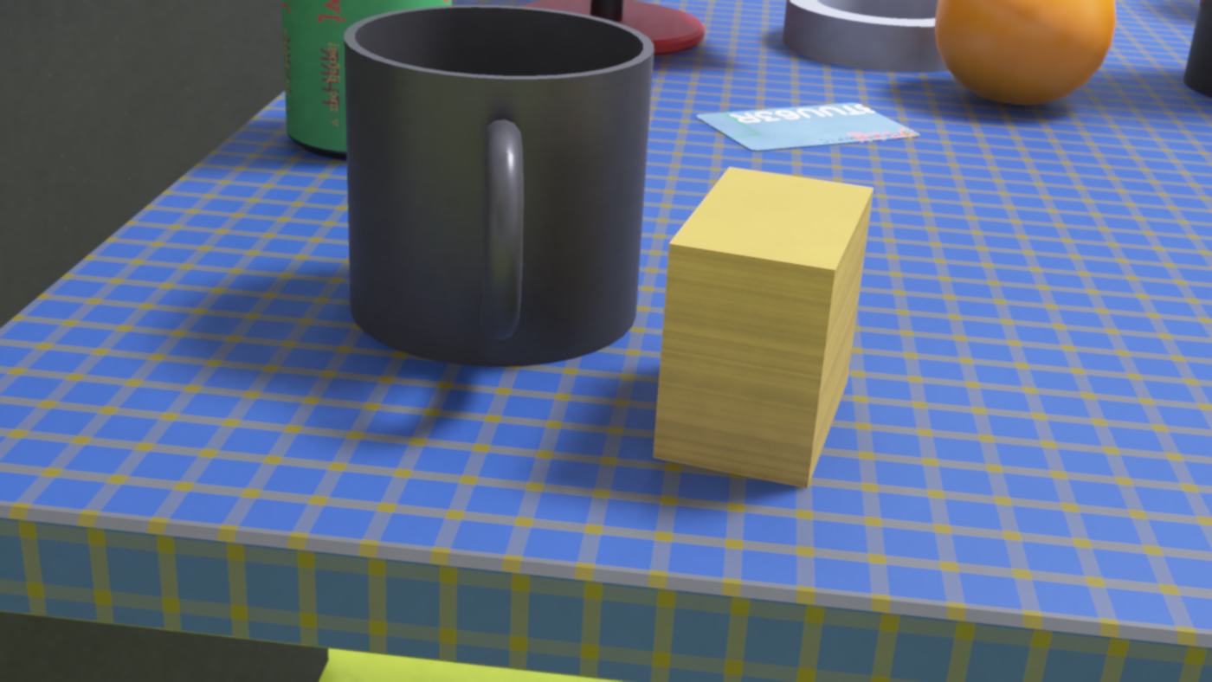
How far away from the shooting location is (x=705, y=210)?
0.37 metres

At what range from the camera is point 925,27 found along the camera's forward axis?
2.446 feet

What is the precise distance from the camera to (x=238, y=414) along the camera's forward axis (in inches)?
15.12

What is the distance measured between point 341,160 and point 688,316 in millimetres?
262

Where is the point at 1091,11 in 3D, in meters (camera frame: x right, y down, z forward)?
(0.219, -0.149, 0.664)

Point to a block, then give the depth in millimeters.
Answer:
(760,324), 351 millimeters

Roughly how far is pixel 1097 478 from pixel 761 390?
9.3cm

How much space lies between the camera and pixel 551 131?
39.2 cm

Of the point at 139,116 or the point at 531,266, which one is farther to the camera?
the point at 139,116

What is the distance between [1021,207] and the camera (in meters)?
0.57

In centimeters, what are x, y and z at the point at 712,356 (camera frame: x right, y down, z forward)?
(2.6, 0.4, 35.8)

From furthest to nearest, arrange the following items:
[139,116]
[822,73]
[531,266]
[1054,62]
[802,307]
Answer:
[139,116]
[822,73]
[1054,62]
[531,266]
[802,307]

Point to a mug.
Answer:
[440,181]

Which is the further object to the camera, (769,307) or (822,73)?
(822,73)

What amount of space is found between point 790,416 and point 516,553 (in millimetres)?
76

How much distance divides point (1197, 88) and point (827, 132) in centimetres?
23.2

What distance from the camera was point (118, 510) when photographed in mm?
339

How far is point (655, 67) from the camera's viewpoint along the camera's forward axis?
0.74 meters

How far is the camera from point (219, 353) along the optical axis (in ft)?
1.36
